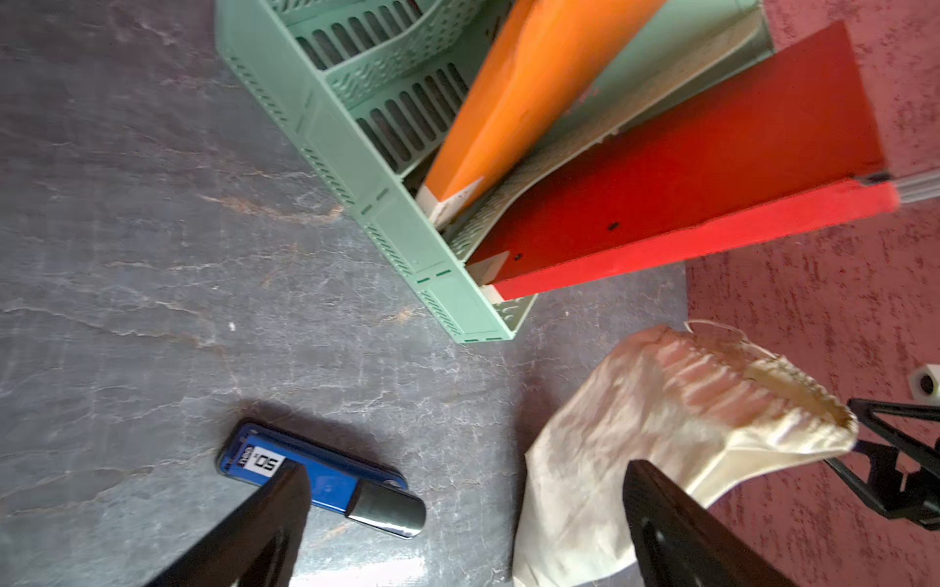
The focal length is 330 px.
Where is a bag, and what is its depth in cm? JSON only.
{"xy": [703, 404], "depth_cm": 25.2}
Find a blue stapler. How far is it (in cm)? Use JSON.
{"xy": [357, 487], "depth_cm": 23.9}
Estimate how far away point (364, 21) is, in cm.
35.0
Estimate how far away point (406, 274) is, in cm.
33.2
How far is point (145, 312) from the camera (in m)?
0.221
